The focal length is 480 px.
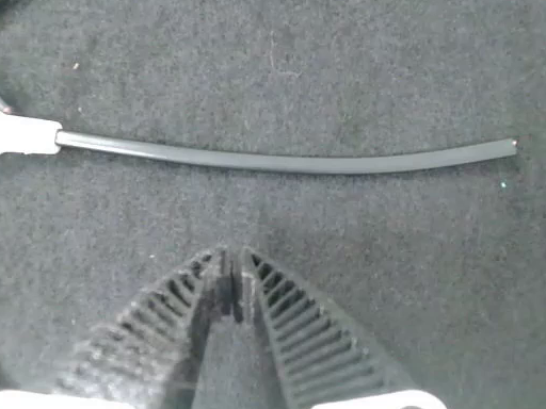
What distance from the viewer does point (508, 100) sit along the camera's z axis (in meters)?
0.13

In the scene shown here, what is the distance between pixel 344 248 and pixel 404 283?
0.060 feet

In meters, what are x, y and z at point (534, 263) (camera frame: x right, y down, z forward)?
(0.069, 0.016, 0.131)

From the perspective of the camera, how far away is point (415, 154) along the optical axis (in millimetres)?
134

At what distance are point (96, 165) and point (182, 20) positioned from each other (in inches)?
1.94

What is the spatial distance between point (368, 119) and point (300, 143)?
20 millimetres

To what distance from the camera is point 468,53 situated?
134 millimetres

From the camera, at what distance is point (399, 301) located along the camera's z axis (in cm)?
13.3

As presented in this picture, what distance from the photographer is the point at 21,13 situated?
0.468ft

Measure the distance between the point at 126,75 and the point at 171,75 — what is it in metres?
0.01

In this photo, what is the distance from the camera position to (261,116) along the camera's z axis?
0.14 meters

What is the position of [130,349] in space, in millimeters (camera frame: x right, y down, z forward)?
(-26, 26, 89)

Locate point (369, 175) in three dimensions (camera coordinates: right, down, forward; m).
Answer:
(0.027, -0.008, 0.135)

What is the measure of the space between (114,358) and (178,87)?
8.0 cm

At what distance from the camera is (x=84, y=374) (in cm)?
8.4

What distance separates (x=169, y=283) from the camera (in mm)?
108

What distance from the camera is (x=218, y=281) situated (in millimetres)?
116
